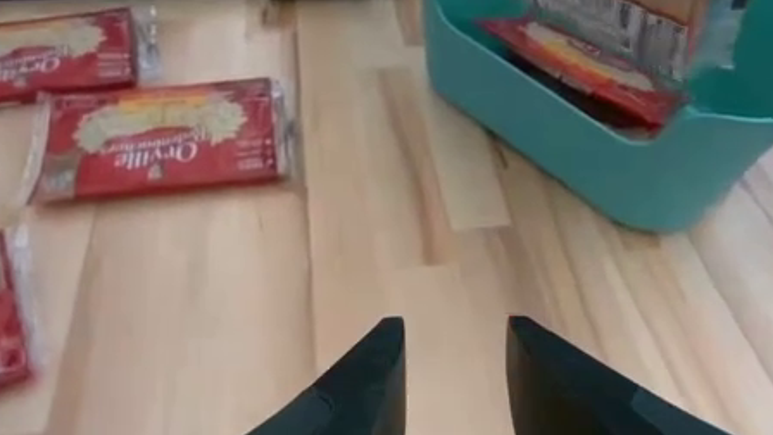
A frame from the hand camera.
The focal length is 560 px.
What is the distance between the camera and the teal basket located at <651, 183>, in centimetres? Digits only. 34.2
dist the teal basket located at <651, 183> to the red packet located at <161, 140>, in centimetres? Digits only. 32.5
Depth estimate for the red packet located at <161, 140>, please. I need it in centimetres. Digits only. 38.5
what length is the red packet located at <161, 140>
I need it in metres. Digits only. 0.176
